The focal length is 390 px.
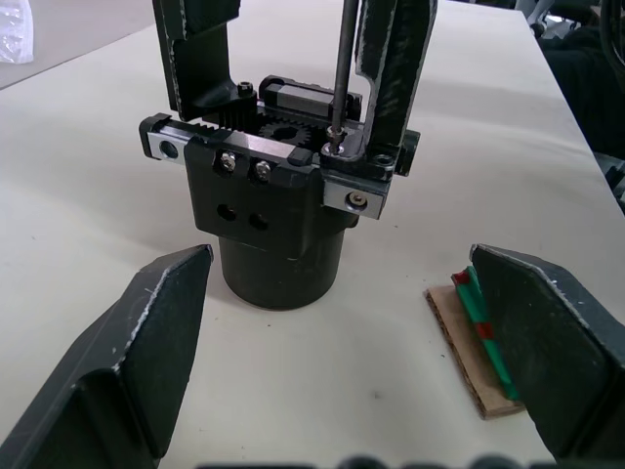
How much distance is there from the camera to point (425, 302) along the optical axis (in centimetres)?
15.3

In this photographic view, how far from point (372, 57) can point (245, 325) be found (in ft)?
0.320

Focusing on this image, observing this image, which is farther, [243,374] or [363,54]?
[243,374]

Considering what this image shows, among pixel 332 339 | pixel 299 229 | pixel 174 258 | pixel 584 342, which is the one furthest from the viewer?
pixel 332 339

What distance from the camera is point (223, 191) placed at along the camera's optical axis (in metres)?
0.105

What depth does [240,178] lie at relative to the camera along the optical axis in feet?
0.327

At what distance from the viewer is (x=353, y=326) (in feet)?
0.466

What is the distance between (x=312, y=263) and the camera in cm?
13.0

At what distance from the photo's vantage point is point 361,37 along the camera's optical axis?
0.084 meters

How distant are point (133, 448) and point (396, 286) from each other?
11.6 cm

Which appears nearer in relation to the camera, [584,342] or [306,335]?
[584,342]

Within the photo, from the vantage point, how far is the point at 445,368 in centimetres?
13.3

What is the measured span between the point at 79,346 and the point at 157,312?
0.013 m

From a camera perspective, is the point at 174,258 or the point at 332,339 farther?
the point at 332,339

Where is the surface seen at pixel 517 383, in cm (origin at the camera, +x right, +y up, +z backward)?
(4.3, -3.2, -8.0)

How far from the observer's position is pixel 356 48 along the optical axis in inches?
3.42

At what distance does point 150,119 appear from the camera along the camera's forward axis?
0.117m

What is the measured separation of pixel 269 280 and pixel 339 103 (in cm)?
6.3

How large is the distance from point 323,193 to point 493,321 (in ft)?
0.177

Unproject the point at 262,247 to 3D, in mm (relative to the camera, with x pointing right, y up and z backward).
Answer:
(-15, -4, -113)

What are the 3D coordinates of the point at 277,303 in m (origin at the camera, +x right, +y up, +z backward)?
(-0.013, -0.025, -0.140)

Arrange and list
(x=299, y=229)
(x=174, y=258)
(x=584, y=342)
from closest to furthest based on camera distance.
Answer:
(x=584, y=342) < (x=174, y=258) < (x=299, y=229)
